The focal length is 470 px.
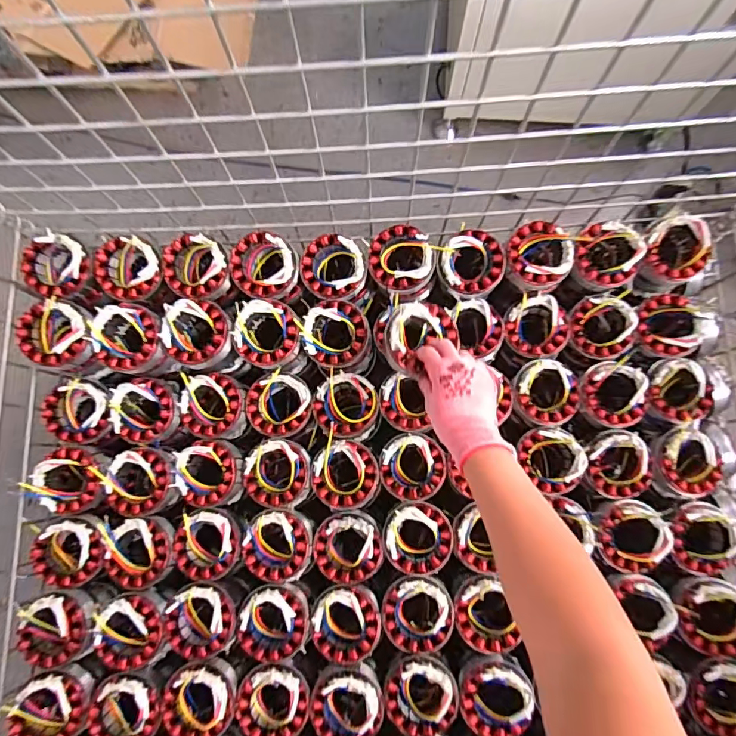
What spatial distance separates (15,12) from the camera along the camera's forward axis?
36.55 inches

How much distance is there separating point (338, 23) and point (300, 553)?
1.286 m

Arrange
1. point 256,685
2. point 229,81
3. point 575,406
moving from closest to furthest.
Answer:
1. point 256,685
2. point 575,406
3. point 229,81

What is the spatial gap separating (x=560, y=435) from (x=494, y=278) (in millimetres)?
220

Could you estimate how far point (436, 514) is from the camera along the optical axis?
0.601 metres

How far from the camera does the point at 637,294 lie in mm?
697

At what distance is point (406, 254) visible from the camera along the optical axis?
2.314 feet

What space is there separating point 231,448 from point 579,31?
2.629ft

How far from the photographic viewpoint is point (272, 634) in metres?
0.608

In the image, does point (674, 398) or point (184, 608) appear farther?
point (674, 398)

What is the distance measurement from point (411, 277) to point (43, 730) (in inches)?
28.00

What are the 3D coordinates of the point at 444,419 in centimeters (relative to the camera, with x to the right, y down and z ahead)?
(7.7, 5.2, 47.2)

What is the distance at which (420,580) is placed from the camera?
1.898 ft

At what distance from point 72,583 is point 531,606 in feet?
1.890

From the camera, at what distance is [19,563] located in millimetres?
580

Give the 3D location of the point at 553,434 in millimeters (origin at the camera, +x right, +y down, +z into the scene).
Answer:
(241, 87, 611)

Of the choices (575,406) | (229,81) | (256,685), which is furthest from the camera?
(229,81)

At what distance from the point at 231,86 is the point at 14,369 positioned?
92.0cm

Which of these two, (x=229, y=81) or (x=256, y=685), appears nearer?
(x=256, y=685)

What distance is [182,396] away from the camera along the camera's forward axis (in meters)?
0.626

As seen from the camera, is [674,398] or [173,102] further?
[173,102]

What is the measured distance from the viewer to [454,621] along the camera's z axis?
577mm

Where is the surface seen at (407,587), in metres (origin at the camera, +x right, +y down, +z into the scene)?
(0.049, 0.270, 0.578)
